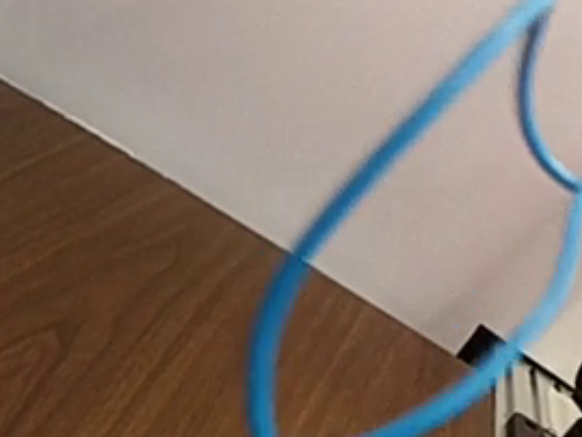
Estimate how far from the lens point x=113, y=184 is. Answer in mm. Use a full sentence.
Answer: Point x=113, y=184 is at a depth of 550mm.
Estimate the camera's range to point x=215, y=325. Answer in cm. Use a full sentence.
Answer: From the viewpoint of this photo, point x=215, y=325 is 45.4cm away.
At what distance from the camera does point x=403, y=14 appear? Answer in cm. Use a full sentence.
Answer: Point x=403, y=14 sits 58.9cm from the camera.
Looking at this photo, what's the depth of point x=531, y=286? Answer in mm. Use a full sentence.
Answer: The range from the camera to point x=531, y=286 is 636mm.
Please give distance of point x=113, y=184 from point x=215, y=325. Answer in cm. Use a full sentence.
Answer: The straight-line distance between point x=113, y=184 and point x=215, y=325 is 16.1cm.
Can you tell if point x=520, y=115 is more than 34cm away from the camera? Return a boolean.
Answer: true
